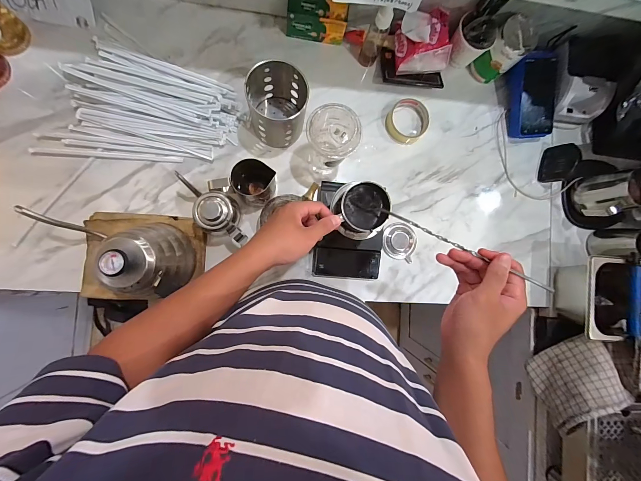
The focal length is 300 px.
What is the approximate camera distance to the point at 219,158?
1.882ft

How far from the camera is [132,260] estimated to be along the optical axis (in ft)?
1.388

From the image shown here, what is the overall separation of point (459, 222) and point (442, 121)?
216 millimetres

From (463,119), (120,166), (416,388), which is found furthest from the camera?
(463,119)

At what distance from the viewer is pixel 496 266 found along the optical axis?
34.0cm

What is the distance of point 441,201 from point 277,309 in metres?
0.455

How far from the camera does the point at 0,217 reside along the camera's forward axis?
0.518m

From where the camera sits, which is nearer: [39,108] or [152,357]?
[152,357]

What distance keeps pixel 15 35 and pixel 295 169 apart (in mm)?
525

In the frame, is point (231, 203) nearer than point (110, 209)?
Yes

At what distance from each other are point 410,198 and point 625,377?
54.4 centimetres

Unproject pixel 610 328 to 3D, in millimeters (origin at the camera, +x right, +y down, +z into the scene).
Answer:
(590, 178, 600)

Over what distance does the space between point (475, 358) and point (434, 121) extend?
1.578 feet

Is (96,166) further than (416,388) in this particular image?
Yes

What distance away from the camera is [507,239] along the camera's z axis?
635 mm

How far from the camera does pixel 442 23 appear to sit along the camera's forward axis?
546mm

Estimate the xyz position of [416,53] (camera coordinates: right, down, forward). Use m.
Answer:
(0.180, -0.352, 0.555)

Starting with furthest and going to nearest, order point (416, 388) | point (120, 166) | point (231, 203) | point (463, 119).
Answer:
point (463, 119) → point (120, 166) → point (231, 203) → point (416, 388)

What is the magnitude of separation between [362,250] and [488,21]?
0.472 m

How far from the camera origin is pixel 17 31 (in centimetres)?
50.8

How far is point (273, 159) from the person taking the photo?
0.590 meters

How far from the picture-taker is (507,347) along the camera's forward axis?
28.78 inches

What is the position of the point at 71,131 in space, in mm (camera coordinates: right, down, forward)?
(-452, -198, 536)
